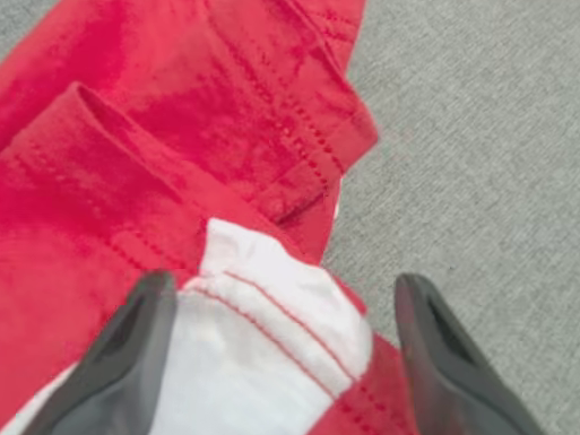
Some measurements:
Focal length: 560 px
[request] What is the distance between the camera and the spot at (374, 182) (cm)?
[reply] Roughly 16.9 cm.
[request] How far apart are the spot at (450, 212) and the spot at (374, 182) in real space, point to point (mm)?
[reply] Roughly 26 mm.
